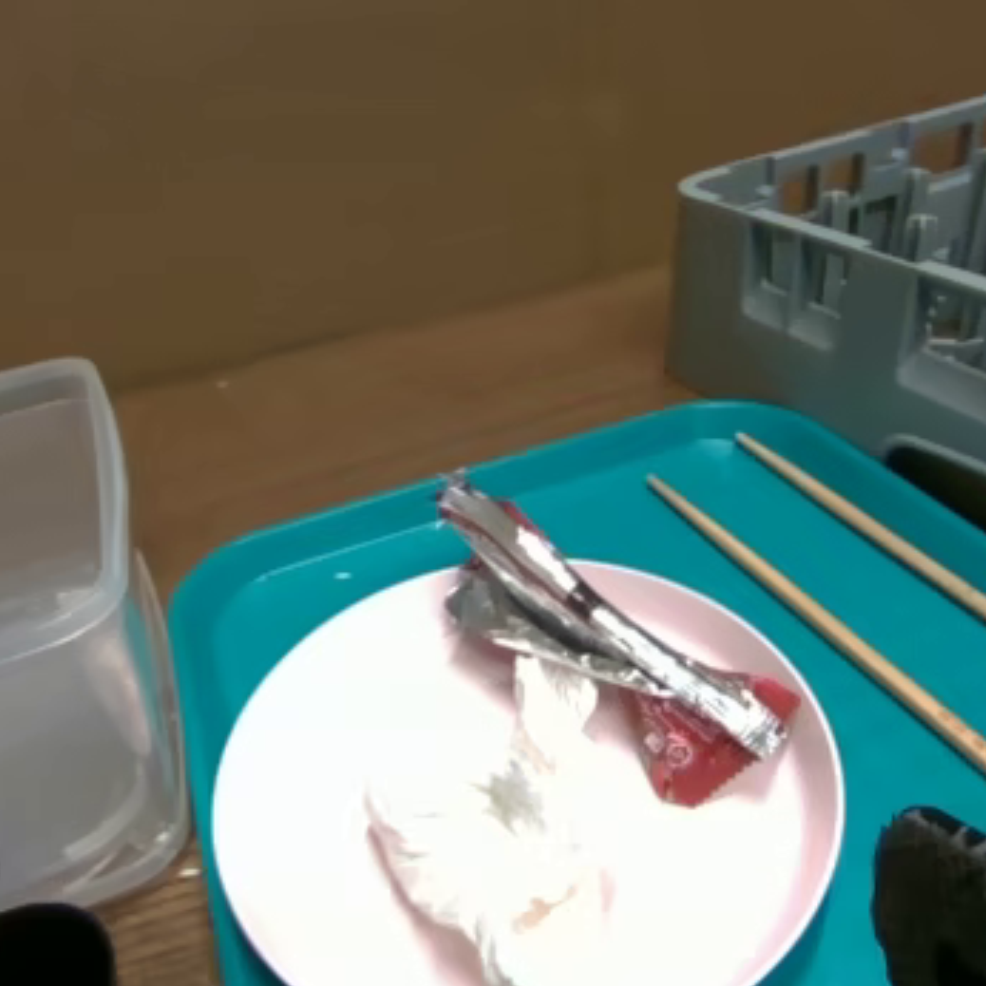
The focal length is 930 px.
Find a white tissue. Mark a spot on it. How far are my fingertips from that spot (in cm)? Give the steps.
Where the fingertips would meet: at (429, 843), depth ~ 9.5 cm
White tissue: at (488, 859), depth ~ 26.9 cm
Forward = object depth - fingertip depth = 26.9 - 9.5 = 17.4 cm
Right of the fingertips ~ 1.5 cm
Down from the fingertips ~ 6.6 cm
Distance = sqrt(forward**2 + right**2 + down**2) = sqrt(17.4**2 + 1.5**2 + 6.6**2) = 18.7 cm
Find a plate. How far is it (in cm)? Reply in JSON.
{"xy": [388, 693], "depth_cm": 32.7}
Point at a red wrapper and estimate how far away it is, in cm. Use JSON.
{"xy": [693, 753], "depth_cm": 27.8}
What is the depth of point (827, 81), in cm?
63.2
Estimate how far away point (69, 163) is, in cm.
52.0
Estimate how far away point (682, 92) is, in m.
0.61
